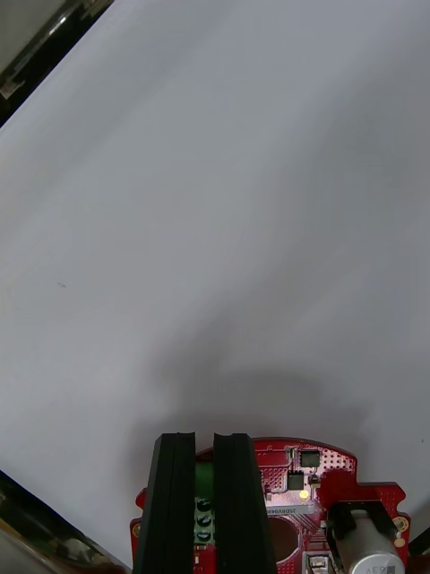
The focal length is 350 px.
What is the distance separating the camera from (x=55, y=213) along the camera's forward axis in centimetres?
11.1

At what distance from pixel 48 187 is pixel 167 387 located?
0.251ft

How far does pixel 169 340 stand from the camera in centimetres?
12.0

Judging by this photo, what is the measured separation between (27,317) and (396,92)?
5.48 inches

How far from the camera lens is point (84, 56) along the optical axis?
0.342 ft

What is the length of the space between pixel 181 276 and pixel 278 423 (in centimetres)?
6.4

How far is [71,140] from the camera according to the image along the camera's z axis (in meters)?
0.11

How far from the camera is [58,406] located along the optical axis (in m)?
0.12

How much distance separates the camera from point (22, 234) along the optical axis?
0.366 feet

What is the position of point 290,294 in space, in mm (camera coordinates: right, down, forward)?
(28, 6, 119)

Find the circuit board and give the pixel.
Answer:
[300, 488]

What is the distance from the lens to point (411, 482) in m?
0.13

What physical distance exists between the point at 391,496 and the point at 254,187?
0.11 meters

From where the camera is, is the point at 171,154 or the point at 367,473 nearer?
the point at 171,154

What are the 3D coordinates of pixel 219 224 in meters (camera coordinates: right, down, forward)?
(0.004, -0.017, 0.114)

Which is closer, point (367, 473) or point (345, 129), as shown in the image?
point (345, 129)

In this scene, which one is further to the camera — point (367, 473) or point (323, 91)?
point (367, 473)

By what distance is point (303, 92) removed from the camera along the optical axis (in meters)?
0.11
